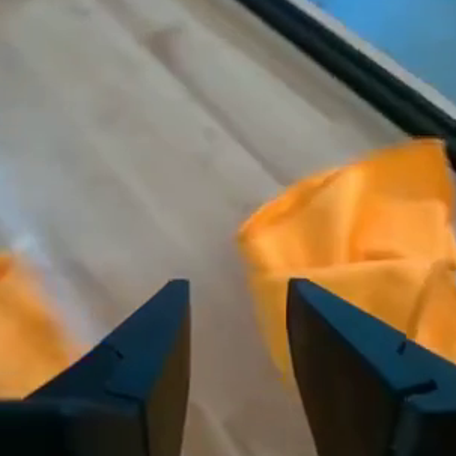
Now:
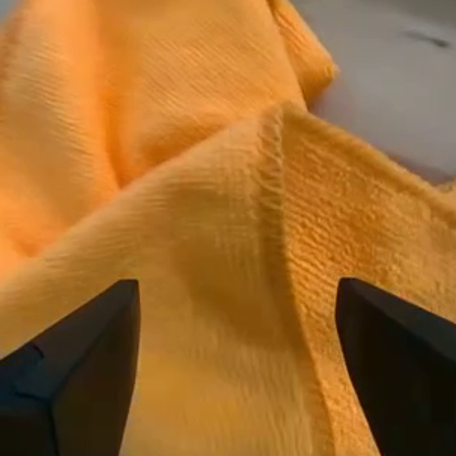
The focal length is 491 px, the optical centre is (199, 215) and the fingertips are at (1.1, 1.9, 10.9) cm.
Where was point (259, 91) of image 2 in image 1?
[428, 252]
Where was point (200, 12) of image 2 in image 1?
[413, 211]
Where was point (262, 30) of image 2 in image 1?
[439, 231]
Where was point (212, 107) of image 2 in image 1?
[405, 249]
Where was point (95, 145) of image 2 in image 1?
[344, 241]
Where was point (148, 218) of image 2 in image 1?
[368, 277]
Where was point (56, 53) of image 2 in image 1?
[342, 197]
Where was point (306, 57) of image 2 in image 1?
[452, 253]
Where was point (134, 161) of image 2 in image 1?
[360, 254]
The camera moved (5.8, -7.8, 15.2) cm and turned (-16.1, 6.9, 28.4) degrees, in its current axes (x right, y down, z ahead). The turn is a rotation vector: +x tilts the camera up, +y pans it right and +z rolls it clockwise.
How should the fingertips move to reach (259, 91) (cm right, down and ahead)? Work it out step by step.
Match in image 1: (428, 252)
Lens distortion: small
Without the rotation = (428, 252) rotated by (16.1, -6.9, -28.4) degrees = (327, 19)
Shift in y = 19 - 91 = -72 px
Pixels from centre = 19 - 215 = -196 px
Depth = (focal length * move down - pixels from centre * move ahead) / shift = (491 * (-7.8) - (-196) * 15.2) / (-72) = (-3829.8 - (-2979.2)) / (-72) = -850.6 / (-72) = 11.8 cm
Right of the camera = (x - centre x) * depth / focal length = (259 - 199) * 11.8 / 491 = 1.4 cm
Down from the camera = (y - centre y) * depth / focal length = (91 - 215) * 11.8 / 491 = -3.0 cm
From the fingertips = (right, down, depth) - fingertips = (1.4, -3.0, 11.8) - (1.1, 1.9, 10.9) = (0.3, -4.9, 0.9) cm
Would the fingertips close on that exact spot? no
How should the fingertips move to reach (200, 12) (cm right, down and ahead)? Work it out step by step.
Match in image 1: (413, 211)
Lens distortion: small
Without the rotation = (413, 211) rotated by (16.1, -6.9, -28.4) degrees = (298, -14)
Shift in x = 298 - 200 = 98 px
Pixels from centre = 298 - 199 = 99 px
Depth = (focal length * move right - pixels from centre * move ahead) / shift = (491 * 5.8 - 99 * 15.2) / 98 = (2847.8 - 1504.8) / 98 = 1343 / 98 = 13.7 cm
Right of the camera = (x - centre x) * depth / focal length = (200 - 199) * 13.7 / 491 = 0.0 cm
Down from the camera = (y - centre y) * depth / focal length = (12 - 215) * 13.7 / 491 = -5.7 cm
From the fingertips = (right, down, depth) - fingertips = (0.0, -5.7, 13.7) - (1.1, 1.9, 10.9) = (-1.1, -7.6, 2.8) cm
Would the fingertips close on that exact spot? no
